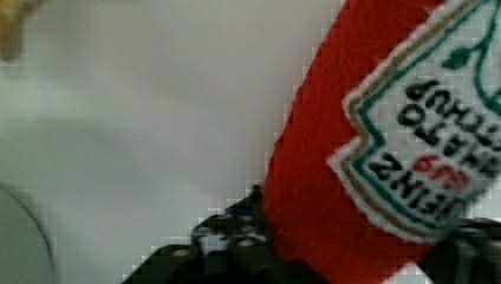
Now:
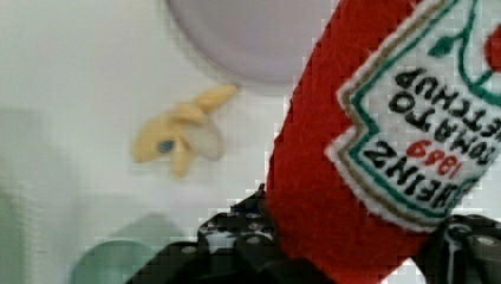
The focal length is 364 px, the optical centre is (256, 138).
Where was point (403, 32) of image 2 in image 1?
moved
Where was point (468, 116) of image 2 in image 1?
moved
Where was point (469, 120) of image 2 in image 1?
moved
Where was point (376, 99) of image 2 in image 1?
moved
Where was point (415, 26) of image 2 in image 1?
moved
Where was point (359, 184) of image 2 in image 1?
moved
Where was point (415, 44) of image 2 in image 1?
moved
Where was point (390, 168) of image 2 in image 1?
moved
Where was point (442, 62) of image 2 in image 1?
moved
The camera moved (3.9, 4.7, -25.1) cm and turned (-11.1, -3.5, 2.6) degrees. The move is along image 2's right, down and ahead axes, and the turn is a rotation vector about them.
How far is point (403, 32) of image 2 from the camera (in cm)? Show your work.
Match in image 1: it moved, so can't triangulate
Depth by eye ≈ 8.6 cm
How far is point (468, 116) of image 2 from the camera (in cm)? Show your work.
Match in image 1: it moved, so can't triangulate
Depth by eye ≈ 9.3 cm
